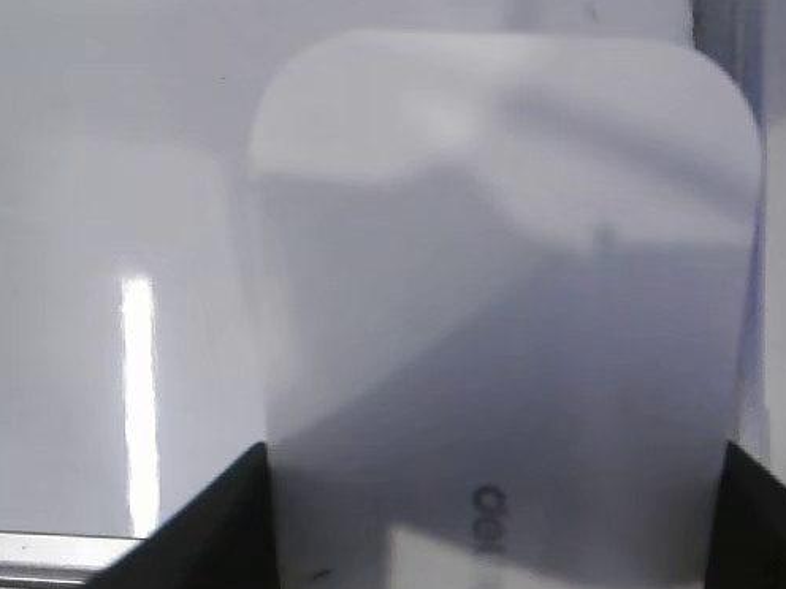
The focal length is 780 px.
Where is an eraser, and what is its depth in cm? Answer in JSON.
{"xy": [499, 290], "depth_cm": 9.6}
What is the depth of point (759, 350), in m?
0.222
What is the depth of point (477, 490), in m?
0.104
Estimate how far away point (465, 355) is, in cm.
9.9
